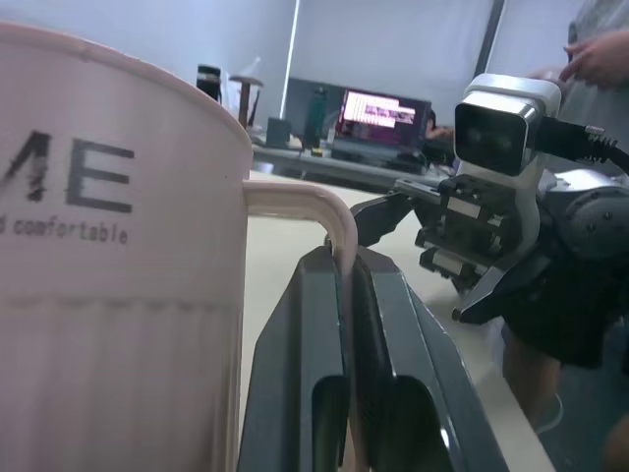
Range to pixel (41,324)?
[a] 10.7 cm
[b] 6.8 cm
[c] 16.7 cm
b
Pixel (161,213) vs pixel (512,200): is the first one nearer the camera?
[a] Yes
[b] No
a
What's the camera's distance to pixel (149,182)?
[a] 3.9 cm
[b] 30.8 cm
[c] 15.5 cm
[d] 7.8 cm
d
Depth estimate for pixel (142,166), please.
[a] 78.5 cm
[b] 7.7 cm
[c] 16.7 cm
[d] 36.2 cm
b
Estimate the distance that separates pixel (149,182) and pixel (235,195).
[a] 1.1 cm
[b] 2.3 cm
b
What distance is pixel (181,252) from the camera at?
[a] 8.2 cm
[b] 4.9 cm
a
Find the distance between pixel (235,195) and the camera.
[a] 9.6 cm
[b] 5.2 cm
a
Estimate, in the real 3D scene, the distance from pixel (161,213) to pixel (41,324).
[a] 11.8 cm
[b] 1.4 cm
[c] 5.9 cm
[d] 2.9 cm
d
